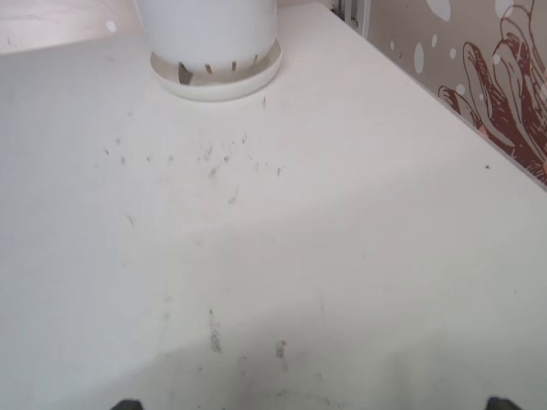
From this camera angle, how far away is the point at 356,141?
0.263 m

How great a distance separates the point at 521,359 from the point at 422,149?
15.1 centimetres

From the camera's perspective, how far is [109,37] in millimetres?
413

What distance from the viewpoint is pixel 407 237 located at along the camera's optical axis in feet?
0.651

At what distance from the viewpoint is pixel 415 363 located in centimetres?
14.8

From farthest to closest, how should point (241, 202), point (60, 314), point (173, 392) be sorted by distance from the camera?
point (241, 202)
point (60, 314)
point (173, 392)

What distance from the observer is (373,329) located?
161 mm

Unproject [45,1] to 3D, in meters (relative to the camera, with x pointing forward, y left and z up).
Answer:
(0.392, 0.232, 0.194)

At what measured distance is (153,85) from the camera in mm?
334

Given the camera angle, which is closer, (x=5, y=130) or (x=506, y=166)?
(x=506, y=166)

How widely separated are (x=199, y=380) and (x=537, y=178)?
312 mm

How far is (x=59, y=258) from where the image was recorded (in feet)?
0.673

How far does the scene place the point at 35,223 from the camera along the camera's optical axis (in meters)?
0.225

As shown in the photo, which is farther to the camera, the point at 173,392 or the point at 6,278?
the point at 6,278

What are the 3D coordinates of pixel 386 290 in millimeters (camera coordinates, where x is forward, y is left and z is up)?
(176, -61, -43)

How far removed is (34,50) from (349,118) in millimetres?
343

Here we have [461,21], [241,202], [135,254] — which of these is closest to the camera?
[135,254]

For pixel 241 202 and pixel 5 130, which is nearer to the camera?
pixel 241 202

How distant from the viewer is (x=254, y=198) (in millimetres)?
228

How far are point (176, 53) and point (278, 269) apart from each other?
0.191 metres

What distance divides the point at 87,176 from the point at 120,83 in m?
0.124

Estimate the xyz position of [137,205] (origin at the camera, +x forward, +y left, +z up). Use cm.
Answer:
(22.9, 8.6, -0.1)

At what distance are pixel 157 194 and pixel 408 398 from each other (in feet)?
0.608
